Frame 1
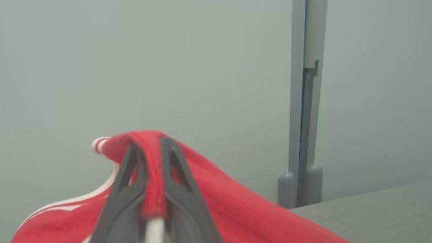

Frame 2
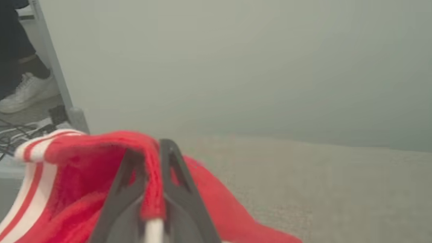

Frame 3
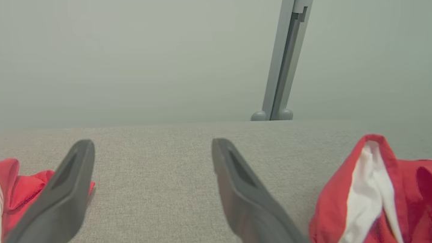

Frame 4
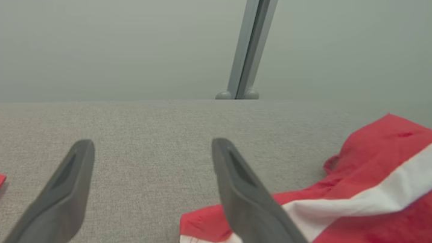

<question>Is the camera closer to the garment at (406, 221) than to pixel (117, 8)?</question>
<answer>Yep</answer>
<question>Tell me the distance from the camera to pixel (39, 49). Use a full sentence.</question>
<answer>From the lens, pixel (39, 49) is about 0.536 meters away.</answer>
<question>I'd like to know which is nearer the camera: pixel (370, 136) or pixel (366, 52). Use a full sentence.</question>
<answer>In the comparison between pixel (370, 136) and pixel (366, 52), the closer to the camera is pixel (370, 136).</answer>
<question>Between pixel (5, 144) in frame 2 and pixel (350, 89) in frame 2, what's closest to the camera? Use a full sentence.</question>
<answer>Of pixel (350, 89) in frame 2 and pixel (5, 144) in frame 2, the one nearer the lens is pixel (350, 89) in frame 2.</answer>
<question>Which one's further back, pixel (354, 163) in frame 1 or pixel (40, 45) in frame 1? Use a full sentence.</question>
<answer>When pixel (354, 163) in frame 1 and pixel (40, 45) in frame 1 are compared by camera distance, the farther is pixel (354, 163) in frame 1.</answer>
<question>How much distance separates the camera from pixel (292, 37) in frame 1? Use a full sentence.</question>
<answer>The camera sees pixel (292, 37) in frame 1 at a depth of 0.641 meters.</answer>
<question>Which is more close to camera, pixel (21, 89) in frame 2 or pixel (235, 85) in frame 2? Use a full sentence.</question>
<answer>When pixel (21, 89) in frame 2 and pixel (235, 85) in frame 2 are compared by distance to the camera, the closer is pixel (235, 85) in frame 2.</answer>
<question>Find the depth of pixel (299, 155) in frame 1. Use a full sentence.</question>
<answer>Measured from the camera, pixel (299, 155) in frame 1 is 0.753 meters away.</answer>
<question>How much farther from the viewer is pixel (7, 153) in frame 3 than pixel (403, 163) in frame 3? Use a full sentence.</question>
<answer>Behind pixel (403, 163) in frame 3, at a greater camera distance, sits pixel (7, 153) in frame 3, by 0.068 meters.</answer>
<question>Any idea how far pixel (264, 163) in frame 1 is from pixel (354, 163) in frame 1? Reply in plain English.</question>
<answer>Straight-line distance, pixel (264, 163) in frame 1 to pixel (354, 163) in frame 1: 0.245 meters.</answer>
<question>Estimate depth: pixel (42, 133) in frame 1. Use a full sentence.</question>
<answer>Relative to the camera, pixel (42, 133) in frame 1 sits at a depth of 0.531 meters.</answer>
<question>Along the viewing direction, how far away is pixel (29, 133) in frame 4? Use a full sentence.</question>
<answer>Seen from the camera, pixel (29, 133) in frame 4 lies at a depth of 0.266 meters.</answer>
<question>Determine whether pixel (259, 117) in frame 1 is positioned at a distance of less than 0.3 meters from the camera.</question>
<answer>Nope</answer>
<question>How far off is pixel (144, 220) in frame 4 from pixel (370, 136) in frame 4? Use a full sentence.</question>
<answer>From pixel (370, 136) in frame 4 to pixel (144, 220) in frame 4 it is 0.187 meters.</answer>
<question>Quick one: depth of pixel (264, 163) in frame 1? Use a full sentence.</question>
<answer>Pixel (264, 163) in frame 1 sits 0.725 meters from the camera.</answer>
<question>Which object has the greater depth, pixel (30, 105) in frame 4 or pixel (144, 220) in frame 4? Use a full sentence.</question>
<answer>Of pixel (30, 105) in frame 4 and pixel (144, 220) in frame 4, the more remote from the camera is pixel (30, 105) in frame 4.</answer>
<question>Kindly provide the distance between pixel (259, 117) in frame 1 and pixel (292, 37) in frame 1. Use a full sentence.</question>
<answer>Pixel (259, 117) in frame 1 and pixel (292, 37) in frame 1 sit about 0.176 meters from each other.</answer>
